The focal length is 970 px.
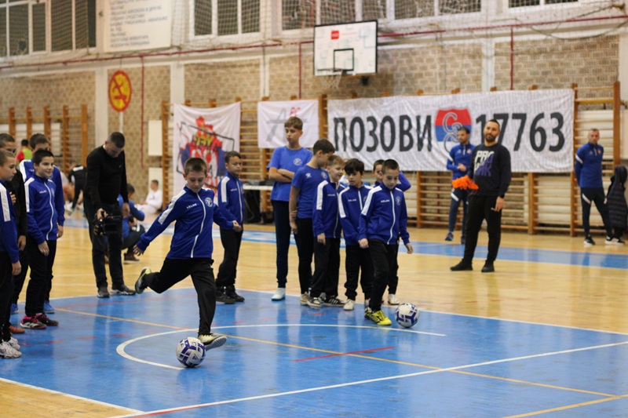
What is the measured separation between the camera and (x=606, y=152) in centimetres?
1880

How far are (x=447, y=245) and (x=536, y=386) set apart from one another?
11063 millimetres

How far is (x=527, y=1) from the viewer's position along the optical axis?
1988 centimetres

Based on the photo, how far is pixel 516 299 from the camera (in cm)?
1067

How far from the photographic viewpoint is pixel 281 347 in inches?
310

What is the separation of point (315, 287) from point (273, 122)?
13.5 metres

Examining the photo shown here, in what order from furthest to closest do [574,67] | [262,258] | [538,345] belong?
[574,67]
[262,258]
[538,345]

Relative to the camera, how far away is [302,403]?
588cm

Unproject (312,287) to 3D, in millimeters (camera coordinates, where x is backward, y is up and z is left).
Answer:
(-10180, -827, 12)

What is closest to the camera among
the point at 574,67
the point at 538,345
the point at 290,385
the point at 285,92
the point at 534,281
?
the point at 290,385

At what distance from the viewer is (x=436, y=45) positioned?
21.1 meters

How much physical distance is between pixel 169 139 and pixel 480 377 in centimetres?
2063

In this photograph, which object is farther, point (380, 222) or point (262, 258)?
point (262, 258)

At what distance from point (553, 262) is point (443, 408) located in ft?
30.1

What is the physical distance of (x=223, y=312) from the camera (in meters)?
9.83

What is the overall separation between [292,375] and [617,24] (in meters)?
14.0

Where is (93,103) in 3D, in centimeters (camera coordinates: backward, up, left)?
(-2856, 313, 651)

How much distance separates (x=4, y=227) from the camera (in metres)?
7.20

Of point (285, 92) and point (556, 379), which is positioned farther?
point (285, 92)

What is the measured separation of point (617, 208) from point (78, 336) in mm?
12277

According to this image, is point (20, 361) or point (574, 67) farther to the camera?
point (574, 67)

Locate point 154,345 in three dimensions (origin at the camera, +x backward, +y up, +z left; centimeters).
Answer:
(-795, -112, 132)

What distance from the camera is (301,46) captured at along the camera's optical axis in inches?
910
